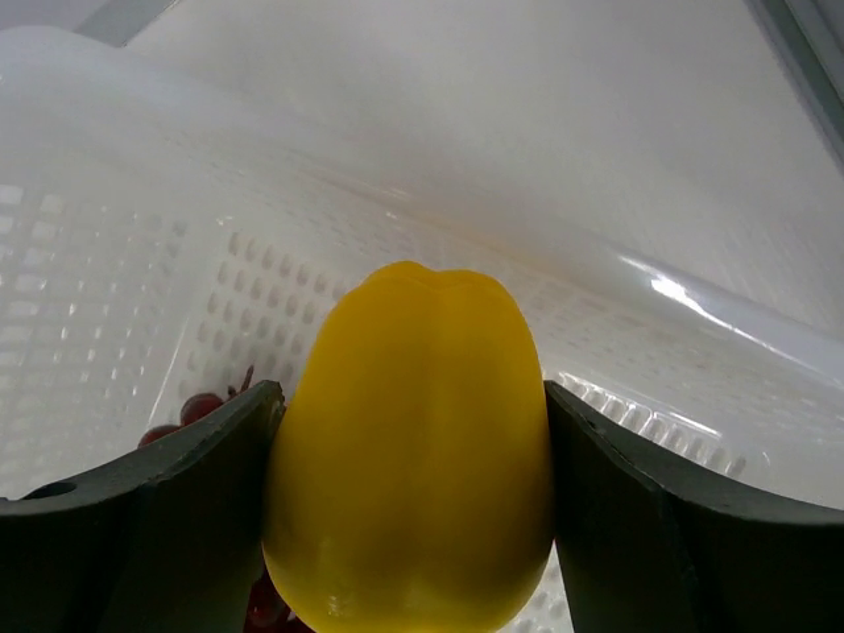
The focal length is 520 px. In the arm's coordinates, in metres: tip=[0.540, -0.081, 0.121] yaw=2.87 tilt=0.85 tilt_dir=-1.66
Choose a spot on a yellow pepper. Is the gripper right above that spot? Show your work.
Yellow pepper: at (409, 497)
Where the gripper would land: (409, 390)
Gap right in the picture ~ 0.010 m
Gap up in the picture ~ -0.012 m
Picture right, in the arm's axes = (cos(yaw), sin(yaw)) = (cos(2.87), sin(2.87)) = (-0.963, 0.268)
Picture up, in the arm's axes = (-sin(yaw), cos(yaw)) = (-0.268, -0.963)
Move = gap right * picture right + gap up * picture up = 0.010 * (-0.963, 0.268) + (-0.012) * (-0.268, -0.963) = (-0.006, 0.014) m
Target = tip + move = (0.540, -0.081) + (-0.006, 0.014) = (0.534, -0.067) m
Length of the move = sqrt((-0.006)**2 + 0.014**2) = 0.015 m
Lined up (within 0.02 m)? 0.015 < 0.02, so yes
